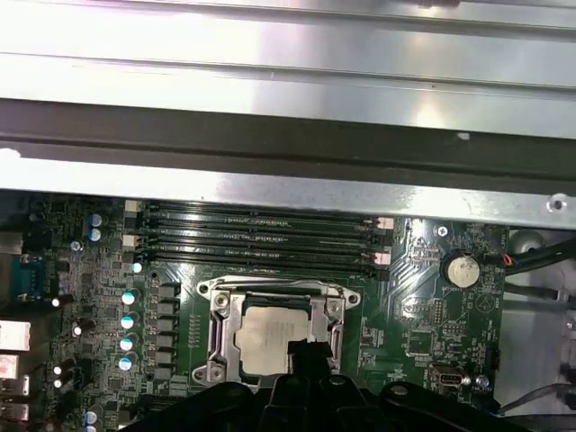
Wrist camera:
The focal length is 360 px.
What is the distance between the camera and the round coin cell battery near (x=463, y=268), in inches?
Approximately 9 in
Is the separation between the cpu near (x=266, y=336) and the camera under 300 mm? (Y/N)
Y
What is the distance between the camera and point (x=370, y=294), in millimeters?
Approximately 228 mm
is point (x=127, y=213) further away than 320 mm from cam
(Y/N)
N
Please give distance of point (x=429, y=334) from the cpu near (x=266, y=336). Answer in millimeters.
Approximately 105 mm
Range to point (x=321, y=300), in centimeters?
Approximately 22 cm
